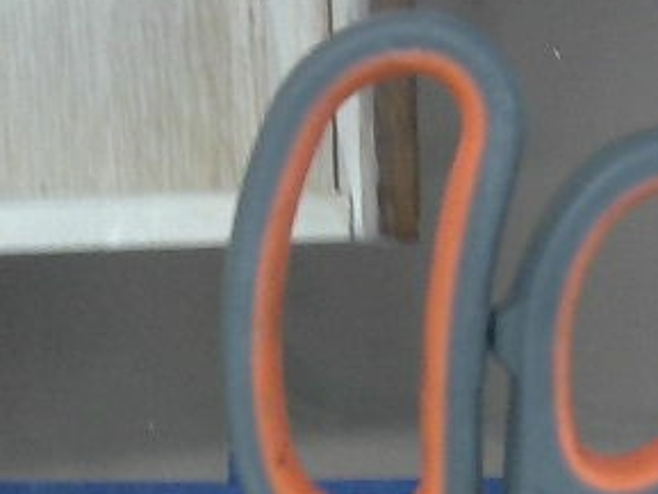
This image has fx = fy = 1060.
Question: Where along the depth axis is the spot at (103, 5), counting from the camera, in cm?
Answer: 26.3 centimetres

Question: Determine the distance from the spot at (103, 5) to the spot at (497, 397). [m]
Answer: 0.137 metres

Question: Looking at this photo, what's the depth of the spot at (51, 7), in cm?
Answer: 26.1 centimetres

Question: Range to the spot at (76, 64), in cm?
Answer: 26.3 centimetres

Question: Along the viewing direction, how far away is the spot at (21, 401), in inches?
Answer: 15.0 inches

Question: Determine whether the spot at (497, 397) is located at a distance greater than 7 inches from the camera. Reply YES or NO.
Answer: YES

